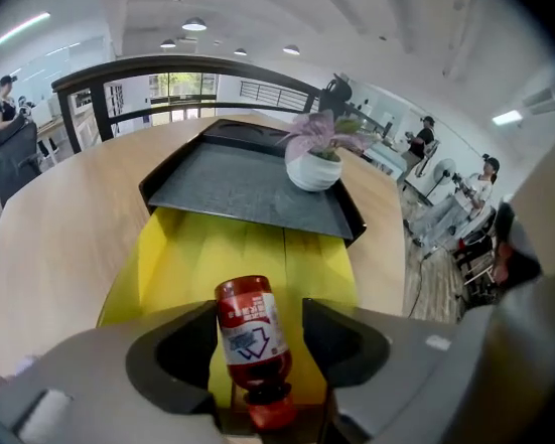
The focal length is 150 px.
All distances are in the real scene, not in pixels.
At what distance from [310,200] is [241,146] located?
0.457ft

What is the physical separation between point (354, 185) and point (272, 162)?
29.1 cm

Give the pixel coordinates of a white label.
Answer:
(252, 341)

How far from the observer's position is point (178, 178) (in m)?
0.14

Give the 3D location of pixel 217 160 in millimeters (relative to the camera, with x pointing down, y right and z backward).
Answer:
(-81, -77, -182)

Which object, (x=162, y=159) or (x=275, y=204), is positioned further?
(x=162, y=159)

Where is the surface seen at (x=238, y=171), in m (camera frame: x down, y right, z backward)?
(-0.063, -0.048, -0.180)

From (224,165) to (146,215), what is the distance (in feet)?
0.44

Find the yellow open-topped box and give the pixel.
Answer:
(170,260)

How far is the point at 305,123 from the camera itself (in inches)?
5.61

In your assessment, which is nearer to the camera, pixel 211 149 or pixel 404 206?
pixel 211 149

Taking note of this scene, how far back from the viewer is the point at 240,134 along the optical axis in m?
0.23

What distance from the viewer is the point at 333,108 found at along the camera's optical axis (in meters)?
1.04

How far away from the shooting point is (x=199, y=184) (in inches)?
5.80

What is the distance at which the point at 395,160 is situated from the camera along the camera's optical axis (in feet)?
3.98

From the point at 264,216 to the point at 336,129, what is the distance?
0.11 meters

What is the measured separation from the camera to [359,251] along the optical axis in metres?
0.23

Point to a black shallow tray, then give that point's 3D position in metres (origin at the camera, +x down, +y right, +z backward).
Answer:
(215,180), at (-0.047, -0.069, -0.158)

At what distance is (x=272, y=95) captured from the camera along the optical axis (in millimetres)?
5724

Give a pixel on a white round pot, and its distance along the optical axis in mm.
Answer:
(313, 170), 155 mm
